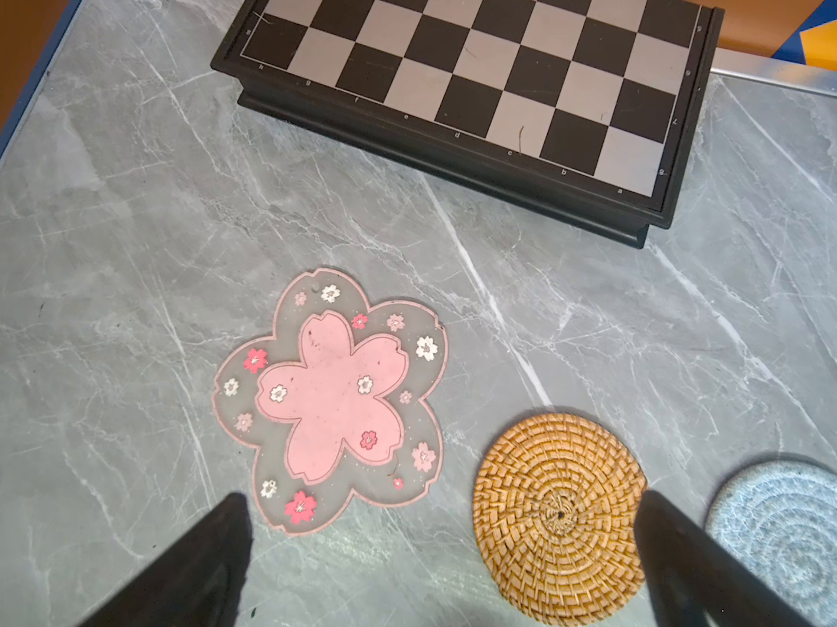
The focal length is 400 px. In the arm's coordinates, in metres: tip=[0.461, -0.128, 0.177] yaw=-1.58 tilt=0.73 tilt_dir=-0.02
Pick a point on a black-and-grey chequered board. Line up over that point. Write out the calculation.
Black-and-grey chequered board: at (474, 59)
Where the gripper would land: (443, 446)
Error right in the image ≈ 0.022 m
Error up in the image ≈ 0.233 m
Image right, in the arm's axes = (cos(yaw), sin(yaw)) = (cos(-1.58), sin(-1.58)) = (-0.009, -1.000)
Image up, in the arm's axes = (-sin(yaw), cos(yaw)) = (1.000, -0.009)
Move = error right × image right + error up × image up = 0.022 × (-0.009, -1.000) + 0.233 × (1.000, -0.009) = (0.233, -0.024) m
New position = tip + move = (0.461, -0.128) + (0.233, -0.024) = (0.694, -0.152) m
Length of the move = √(0.233² + (-0.024)²) = 0.234 m
Already lined up (within 0.02 m)? 0.234 ≥ 0.02, so no
